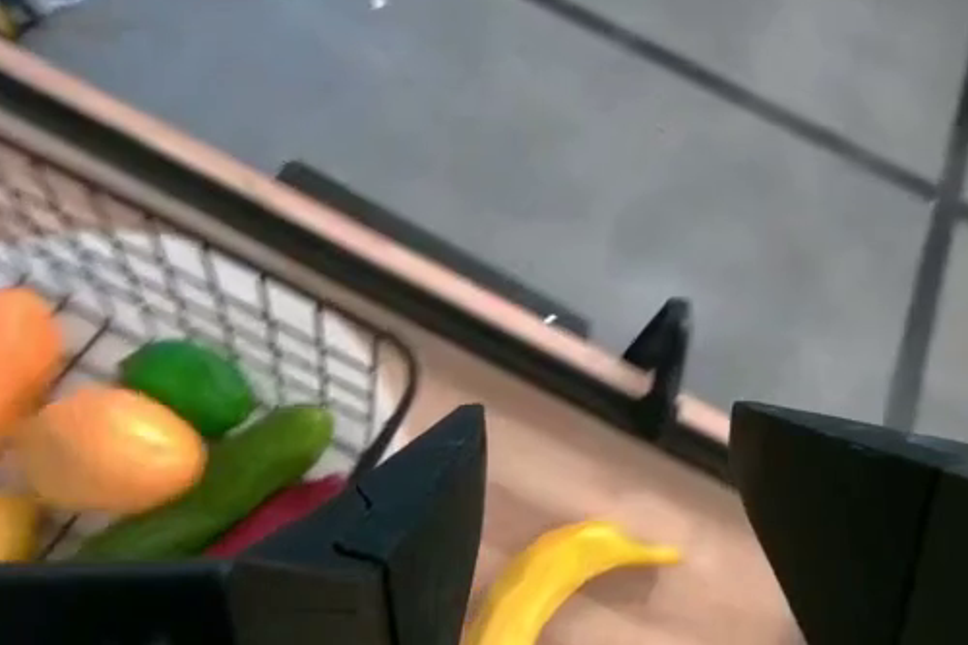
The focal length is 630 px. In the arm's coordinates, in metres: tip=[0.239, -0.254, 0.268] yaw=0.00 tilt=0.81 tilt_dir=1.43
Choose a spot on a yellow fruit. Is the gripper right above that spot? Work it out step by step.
Yellow fruit: at (109, 452)
Where the gripper would land: (503, 559)
Offset right in the image ≈ -0.195 m
Offset up in the image ≈ 0.041 m
Image right, in the arm's axes = (cos(yaw), sin(yaw)) = (cos(0.00), sin(0.00)) = (1.000, 0.000)
Image up, in the arm's axes = (-sin(yaw), cos(yaw)) = (0.000, 1.000)
Move = offset right × image right + offset up × image up = -0.195 × (1.000, 0.000) + 0.041 × (0.000, 1.000) = (-0.195, 0.041) m
New position = tip + move = (0.239, -0.254) + (-0.195, 0.041) = (0.044, -0.213) m
Distance to move = √((-0.195)² + 0.041²) = 0.199 m
Lined up (within 0.02 m)? 0.199 ≥ 0.02, so no
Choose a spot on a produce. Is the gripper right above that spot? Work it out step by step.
Produce: at (260, 461)
Where the gripper would land: (503, 559)
Offset right in the image ≈ -0.129 m
Offset up in the image ≈ 0.042 m
Image right, in the arm's axes = (cos(yaw), sin(yaw)) = (cos(0.00), sin(0.00)) = (1.000, 0.000)
Image up, in the arm's axes = (-sin(yaw), cos(yaw)) = (0.000, 1.000)
Move = offset right × image right + offset up × image up = -0.129 × (1.000, 0.000) + 0.042 × (0.000, 1.000) = (-0.129, 0.042) m
New position = tip + move = (0.239, -0.254) + (-0.129, 0.042) = (0.110, -0.212) m
Distance to move = √((-0.129)² + 0.042²) = 0.136 m
Lined up (within 0.02 m)? 0.136 ≥ 0.02, so no
